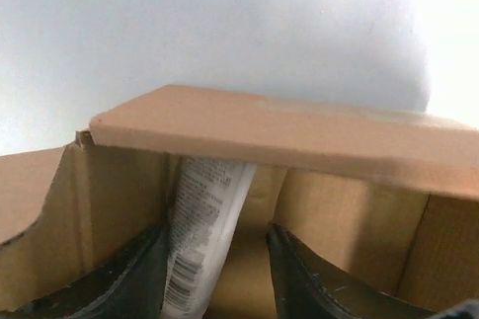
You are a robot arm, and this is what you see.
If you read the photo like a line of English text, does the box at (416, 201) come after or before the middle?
After.
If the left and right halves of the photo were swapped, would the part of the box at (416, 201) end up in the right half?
No.
